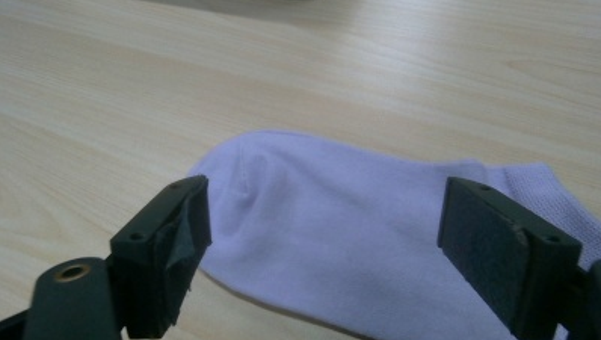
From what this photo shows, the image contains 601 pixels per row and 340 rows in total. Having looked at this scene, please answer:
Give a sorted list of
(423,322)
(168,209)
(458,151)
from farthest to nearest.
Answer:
(458,151), (423,322), (168,209)

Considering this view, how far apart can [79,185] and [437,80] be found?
0.688 ft

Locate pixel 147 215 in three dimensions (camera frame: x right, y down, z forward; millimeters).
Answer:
(-33, 10, 70)

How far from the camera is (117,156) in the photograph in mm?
179

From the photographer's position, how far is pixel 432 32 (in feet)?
0.731

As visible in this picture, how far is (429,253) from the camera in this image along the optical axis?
14.0 centimetres

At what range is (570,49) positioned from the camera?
0.680 ft

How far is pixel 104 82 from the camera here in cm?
21.3

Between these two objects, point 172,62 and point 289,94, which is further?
point 172,62

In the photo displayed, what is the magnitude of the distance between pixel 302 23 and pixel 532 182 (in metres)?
0.173

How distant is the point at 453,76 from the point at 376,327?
0.498 ft

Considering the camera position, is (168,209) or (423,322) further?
(423,322)

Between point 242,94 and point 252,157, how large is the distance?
5.0cm

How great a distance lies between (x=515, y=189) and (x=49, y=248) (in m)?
0.220

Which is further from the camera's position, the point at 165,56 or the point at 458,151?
the point at 165,56

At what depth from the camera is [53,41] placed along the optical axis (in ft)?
0.792

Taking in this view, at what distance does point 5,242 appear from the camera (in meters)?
0.154

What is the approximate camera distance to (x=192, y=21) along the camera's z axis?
0.245 metres

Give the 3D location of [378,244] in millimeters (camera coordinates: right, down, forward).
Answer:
(34, 32, 144)

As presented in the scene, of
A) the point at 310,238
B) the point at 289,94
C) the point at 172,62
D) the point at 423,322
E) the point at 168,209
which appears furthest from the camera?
the point at 172,62

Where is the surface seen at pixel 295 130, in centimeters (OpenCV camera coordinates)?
(-0.3, -2.2, 18.1)

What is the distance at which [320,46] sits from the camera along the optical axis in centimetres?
22.0

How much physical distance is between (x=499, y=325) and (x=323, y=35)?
192 millimetres
